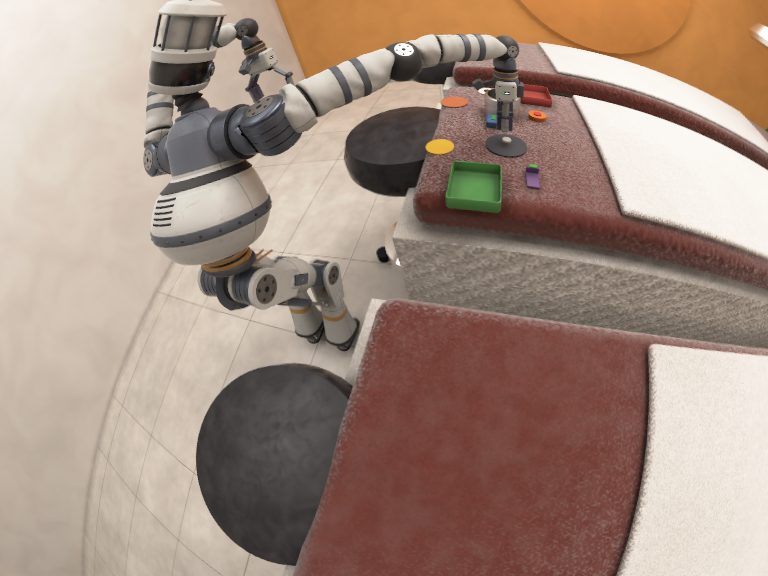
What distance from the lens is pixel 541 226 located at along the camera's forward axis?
1.962 feet

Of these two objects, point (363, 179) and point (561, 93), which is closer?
point (363, 179)

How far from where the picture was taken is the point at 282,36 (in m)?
2.349

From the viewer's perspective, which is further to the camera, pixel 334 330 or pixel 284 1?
pixel 284 1

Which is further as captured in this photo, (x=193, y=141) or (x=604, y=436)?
(x=193, y=141)

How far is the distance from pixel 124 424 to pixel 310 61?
13.190ft

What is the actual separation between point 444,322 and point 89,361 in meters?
2.285

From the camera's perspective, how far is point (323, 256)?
5.191ft

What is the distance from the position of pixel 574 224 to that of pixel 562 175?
153 mm

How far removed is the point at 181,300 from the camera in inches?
66.18

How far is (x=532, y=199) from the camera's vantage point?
59.1 cm

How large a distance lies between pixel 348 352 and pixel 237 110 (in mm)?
1038

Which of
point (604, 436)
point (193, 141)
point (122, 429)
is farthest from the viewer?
point (122, 429)

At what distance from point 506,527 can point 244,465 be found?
1.458ft

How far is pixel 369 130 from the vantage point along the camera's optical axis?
0.891m

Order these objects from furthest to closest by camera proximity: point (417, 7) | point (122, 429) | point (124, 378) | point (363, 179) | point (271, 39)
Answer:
point (271, 39) > point (417, 7) > point (124, 378) > point (122, 429) > point (363, 179)

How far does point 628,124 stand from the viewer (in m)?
0.664

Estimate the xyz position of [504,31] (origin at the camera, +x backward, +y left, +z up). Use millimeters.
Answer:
(-1922, -1177, 2506)

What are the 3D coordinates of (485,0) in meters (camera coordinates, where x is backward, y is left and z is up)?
(-1.692, -0.953, 2.699)

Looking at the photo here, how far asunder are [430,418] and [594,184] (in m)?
0.674

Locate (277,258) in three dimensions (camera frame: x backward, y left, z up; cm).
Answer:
(-104.9, 39.9, 11.0)

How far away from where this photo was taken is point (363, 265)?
1492 millimetres

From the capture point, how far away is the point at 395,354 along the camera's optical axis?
479 millimetres
